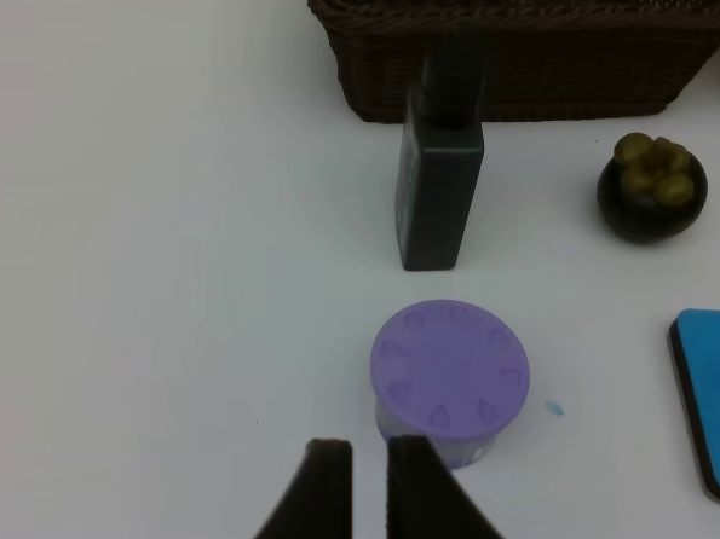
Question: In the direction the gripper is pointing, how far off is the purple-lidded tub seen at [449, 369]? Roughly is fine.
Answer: Around 8 inches

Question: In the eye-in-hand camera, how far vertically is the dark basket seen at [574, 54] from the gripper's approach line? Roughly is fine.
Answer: Up by 1 inch

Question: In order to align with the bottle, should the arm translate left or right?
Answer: Right

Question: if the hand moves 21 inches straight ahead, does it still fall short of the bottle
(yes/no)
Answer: No

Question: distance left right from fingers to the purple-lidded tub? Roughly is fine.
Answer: Right by 2 inches

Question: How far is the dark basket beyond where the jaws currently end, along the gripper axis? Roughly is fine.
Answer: Around 15 inches

